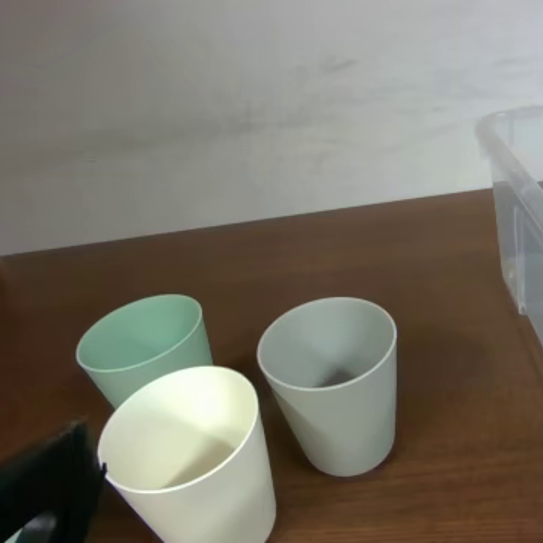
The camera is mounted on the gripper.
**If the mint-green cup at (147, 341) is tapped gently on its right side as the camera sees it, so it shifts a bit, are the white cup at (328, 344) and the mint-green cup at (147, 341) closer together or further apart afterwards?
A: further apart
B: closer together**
A: further apart

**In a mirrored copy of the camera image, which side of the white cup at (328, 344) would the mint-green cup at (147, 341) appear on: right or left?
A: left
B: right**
B: right

